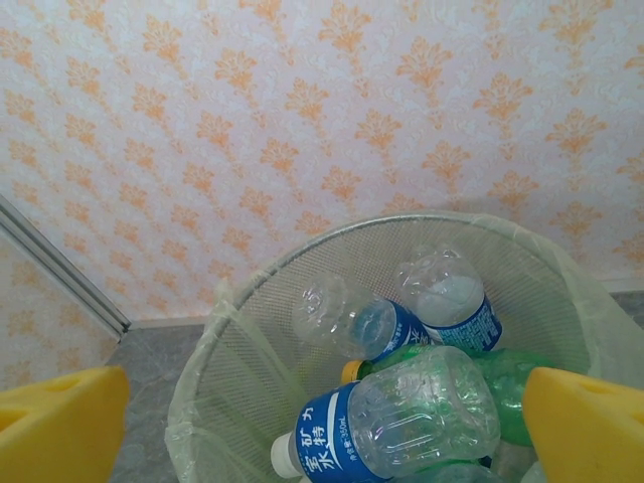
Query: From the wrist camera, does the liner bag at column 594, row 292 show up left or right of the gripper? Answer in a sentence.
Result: That's right.
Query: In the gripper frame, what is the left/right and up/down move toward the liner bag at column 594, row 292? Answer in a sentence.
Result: You'd move 14.1 centimetres right and 4.3 centimetres down.
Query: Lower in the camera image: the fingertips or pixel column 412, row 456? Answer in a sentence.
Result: Pixel column 412, row 456 is lower in the camera image.
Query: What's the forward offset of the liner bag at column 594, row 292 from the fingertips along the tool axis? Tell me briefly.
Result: Something like 10.4 centimetres.
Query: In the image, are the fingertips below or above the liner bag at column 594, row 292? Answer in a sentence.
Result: The fingertips appear below the liner bag at column 594, row 292 in the image.
